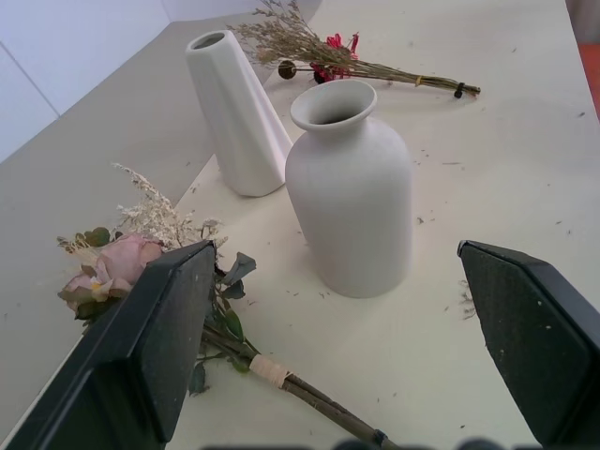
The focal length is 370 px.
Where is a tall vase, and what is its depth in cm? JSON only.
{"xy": [349, 164], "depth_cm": 19.7}
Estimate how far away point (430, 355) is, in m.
0.235
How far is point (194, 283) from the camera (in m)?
0.088
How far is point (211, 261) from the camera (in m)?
0.102
